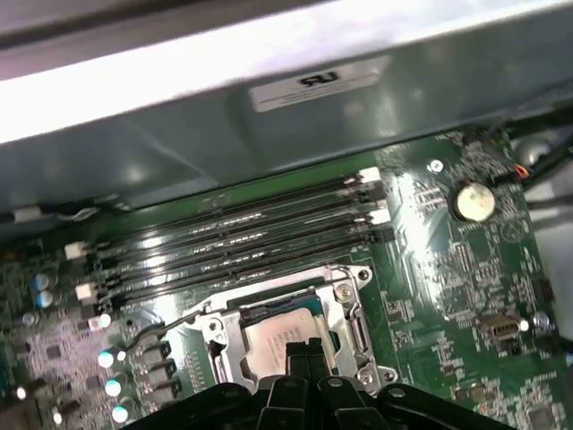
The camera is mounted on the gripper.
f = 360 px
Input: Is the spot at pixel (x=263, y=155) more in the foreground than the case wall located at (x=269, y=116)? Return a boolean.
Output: False
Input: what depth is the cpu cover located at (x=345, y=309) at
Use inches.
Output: 7
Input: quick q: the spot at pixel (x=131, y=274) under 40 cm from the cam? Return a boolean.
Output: True
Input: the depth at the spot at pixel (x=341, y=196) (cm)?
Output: 19
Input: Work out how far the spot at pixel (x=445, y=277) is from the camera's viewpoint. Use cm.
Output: 19
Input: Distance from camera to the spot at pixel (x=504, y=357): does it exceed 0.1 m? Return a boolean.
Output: True
